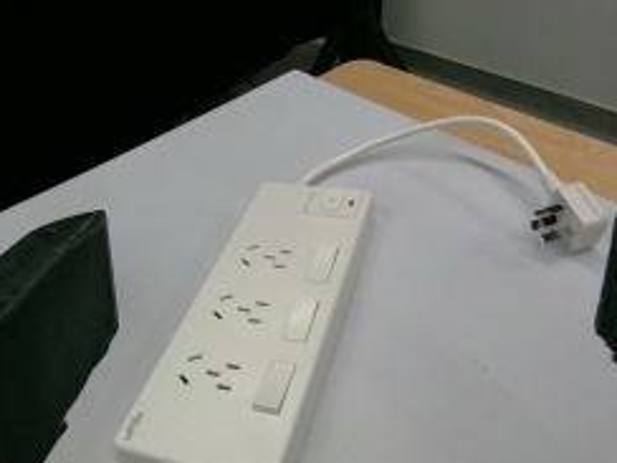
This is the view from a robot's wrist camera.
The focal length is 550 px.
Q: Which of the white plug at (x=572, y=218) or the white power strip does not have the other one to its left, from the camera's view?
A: the white power strip
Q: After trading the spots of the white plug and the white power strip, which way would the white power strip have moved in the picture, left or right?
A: right
